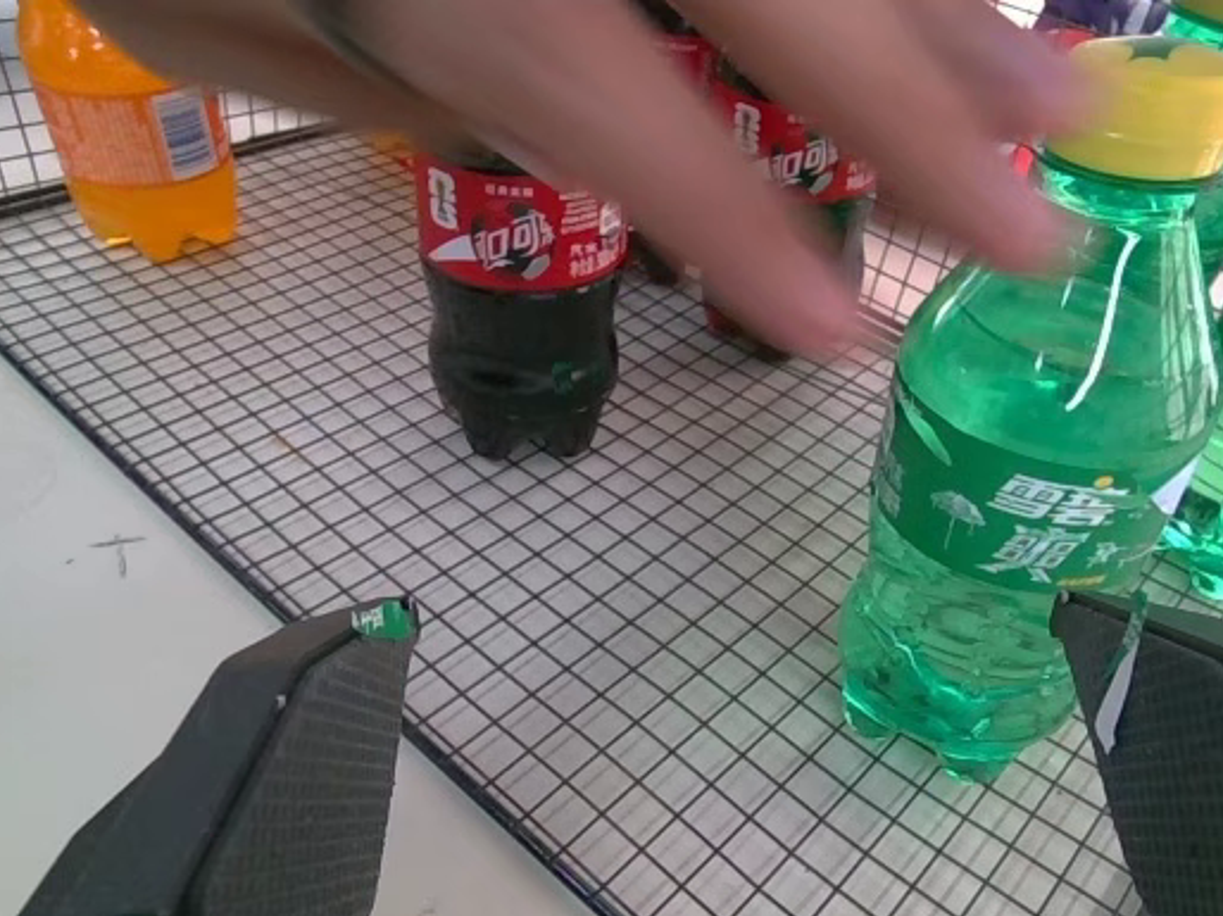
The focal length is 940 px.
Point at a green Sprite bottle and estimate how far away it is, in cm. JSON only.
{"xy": [1026, 450], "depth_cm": 16.9}
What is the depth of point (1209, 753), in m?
0.07
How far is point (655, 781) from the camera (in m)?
0.24
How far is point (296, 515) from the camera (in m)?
0.29
